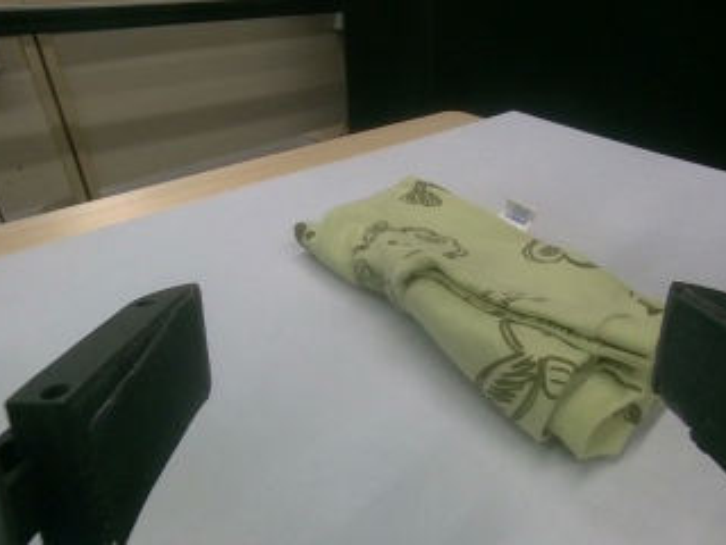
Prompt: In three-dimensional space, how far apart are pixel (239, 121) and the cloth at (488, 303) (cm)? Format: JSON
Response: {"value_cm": 150.9}

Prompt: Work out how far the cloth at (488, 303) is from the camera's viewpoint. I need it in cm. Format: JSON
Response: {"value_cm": 24.1}

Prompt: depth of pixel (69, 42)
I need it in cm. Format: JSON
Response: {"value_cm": 120.2}

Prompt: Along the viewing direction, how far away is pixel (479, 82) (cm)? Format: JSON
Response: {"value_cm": 131.2}

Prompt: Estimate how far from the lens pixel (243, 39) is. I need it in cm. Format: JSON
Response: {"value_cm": 148.7}

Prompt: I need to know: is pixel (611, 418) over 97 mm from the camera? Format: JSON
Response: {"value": true}

